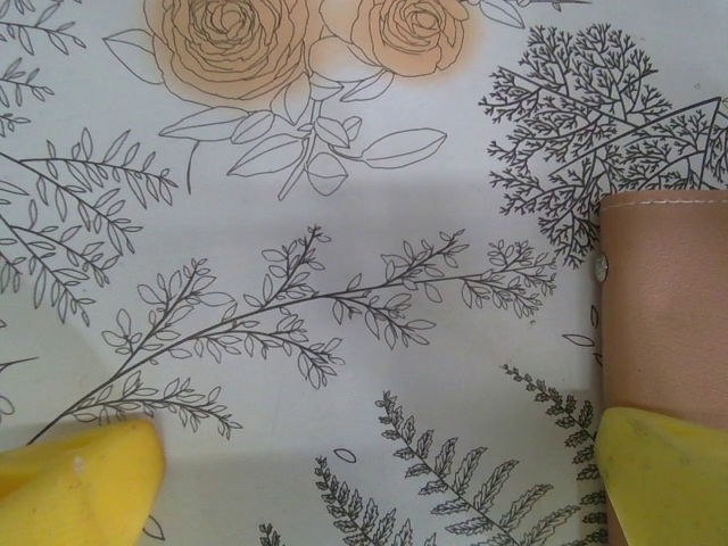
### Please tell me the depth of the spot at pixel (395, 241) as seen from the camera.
approx. 4.0 in

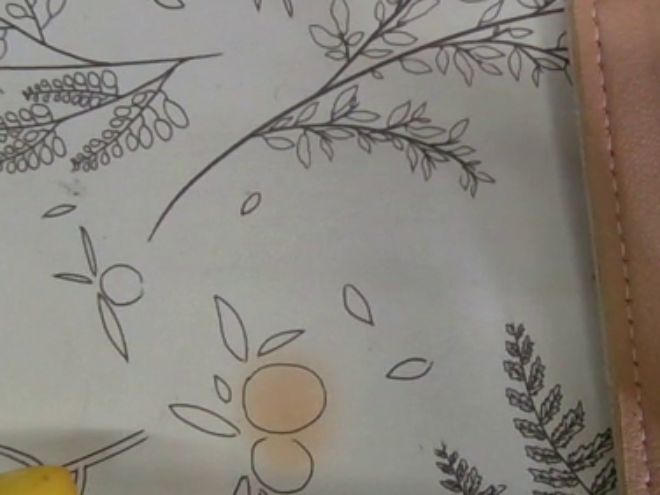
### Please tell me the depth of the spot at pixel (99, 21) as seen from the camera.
approx. 4.3 in

